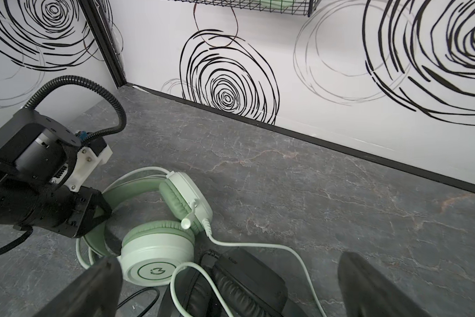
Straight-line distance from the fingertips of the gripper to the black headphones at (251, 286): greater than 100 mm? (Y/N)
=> Y.
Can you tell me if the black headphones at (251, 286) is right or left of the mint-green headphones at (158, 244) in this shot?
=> Right.
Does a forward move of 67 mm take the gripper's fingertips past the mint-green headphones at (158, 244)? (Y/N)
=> N.
